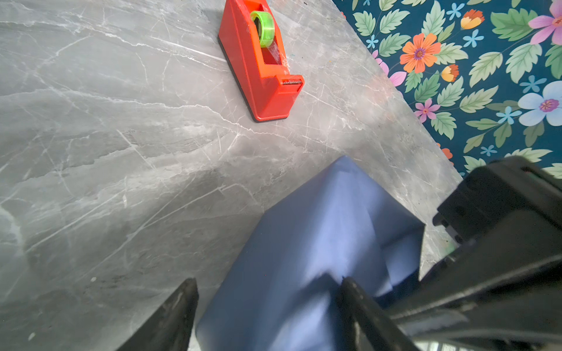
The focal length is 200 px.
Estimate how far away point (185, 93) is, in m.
0.250
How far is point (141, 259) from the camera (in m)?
0.172
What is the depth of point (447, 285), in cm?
8.2
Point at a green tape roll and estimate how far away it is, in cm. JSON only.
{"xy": [262, 17], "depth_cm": 24.9}
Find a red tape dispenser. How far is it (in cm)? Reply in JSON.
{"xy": [250, 41], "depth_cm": 24.9}
